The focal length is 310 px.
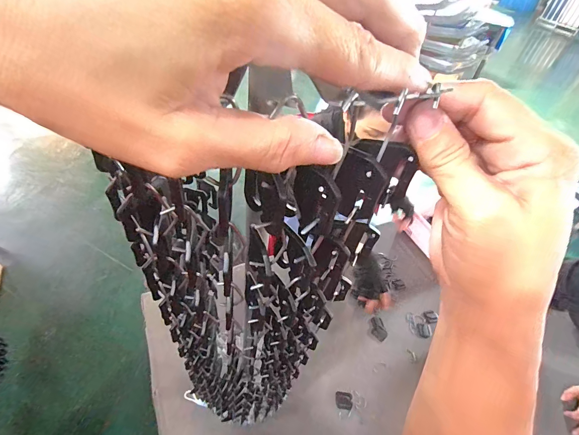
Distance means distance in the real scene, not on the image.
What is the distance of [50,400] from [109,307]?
0.413 metres

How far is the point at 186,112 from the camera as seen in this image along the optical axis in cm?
7.9

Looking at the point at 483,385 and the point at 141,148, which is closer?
the point at 141,148

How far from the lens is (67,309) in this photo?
1.514 m

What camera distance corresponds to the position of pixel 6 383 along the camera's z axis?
4.247 ft

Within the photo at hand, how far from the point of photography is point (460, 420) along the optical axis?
180 millimetres

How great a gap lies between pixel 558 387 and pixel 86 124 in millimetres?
1173

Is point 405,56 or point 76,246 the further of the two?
point 76,246

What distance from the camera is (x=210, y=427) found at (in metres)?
0.668

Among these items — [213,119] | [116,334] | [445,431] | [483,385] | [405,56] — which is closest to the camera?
[213,119]

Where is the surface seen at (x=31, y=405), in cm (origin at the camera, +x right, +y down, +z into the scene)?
(-104.7, 76.1, 126.1)

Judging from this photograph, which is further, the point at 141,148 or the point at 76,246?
the point at 76,246

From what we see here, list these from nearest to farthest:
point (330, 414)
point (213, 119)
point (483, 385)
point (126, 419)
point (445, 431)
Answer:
point (213, 119)
point (483, 385)
point (445, 431)
point (330, 414)
point (126, 419)

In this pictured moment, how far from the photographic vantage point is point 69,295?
1.534 meters

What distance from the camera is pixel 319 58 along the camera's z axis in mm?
89

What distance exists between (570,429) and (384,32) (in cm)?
108.1

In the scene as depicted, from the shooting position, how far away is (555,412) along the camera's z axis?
788mm

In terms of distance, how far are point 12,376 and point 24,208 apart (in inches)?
46.15

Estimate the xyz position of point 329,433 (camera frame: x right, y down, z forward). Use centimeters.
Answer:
(8.9, 47.6, 68.5)

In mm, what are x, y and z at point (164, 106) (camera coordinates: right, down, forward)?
(-30, -27, 75)

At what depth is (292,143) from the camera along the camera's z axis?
0.324 feet

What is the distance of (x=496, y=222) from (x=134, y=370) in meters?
1.615

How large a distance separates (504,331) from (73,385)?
5.618ft
